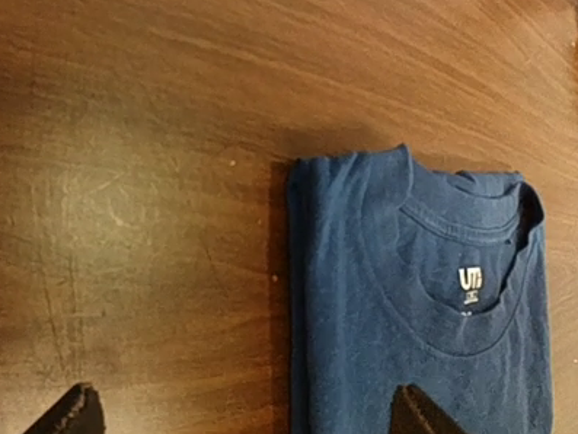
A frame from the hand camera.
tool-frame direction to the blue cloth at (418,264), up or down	Down
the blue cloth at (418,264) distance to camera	21.8 cm
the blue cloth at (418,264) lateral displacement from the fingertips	Right 8.2 cm
